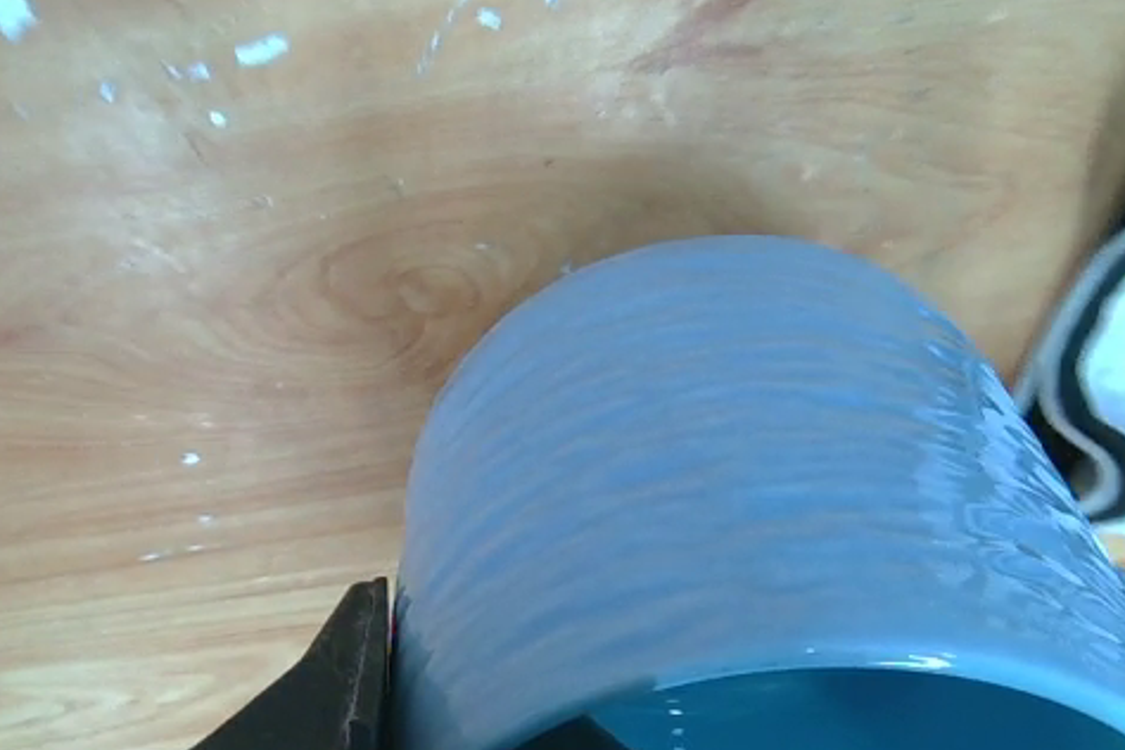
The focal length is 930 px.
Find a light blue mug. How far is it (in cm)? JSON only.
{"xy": [739, 513], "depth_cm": 9.1}
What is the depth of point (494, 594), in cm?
10.1
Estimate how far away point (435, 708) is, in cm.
9.7
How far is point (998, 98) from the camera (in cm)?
16.7
